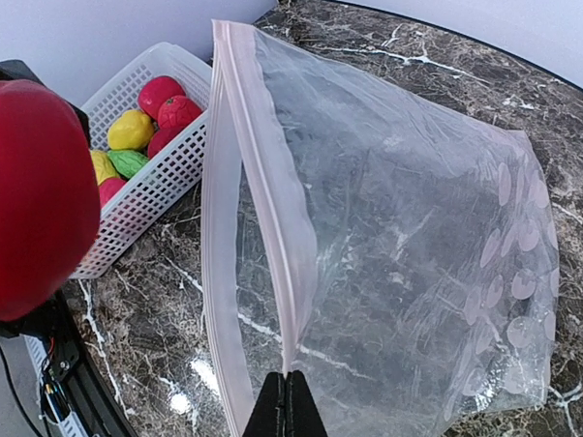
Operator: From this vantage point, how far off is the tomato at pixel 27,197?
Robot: 0.058 m
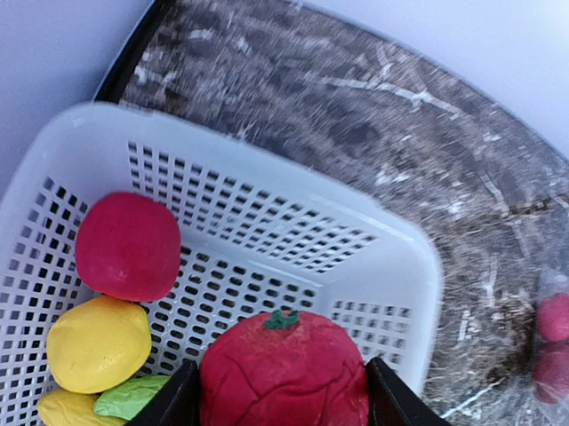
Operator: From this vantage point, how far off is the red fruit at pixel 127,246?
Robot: 0.160 m
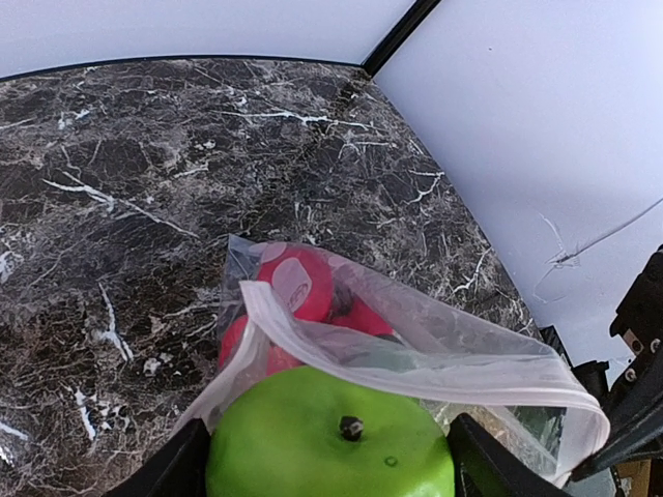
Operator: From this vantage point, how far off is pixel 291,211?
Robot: 0.410 m
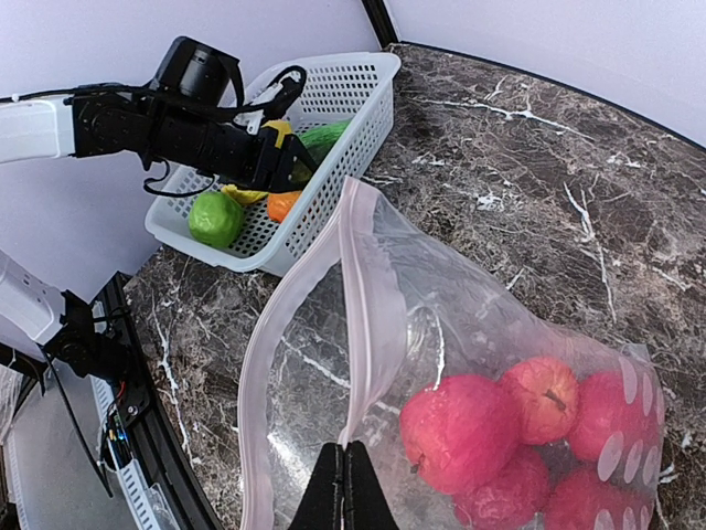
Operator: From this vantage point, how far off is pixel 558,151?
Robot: 0.393 m
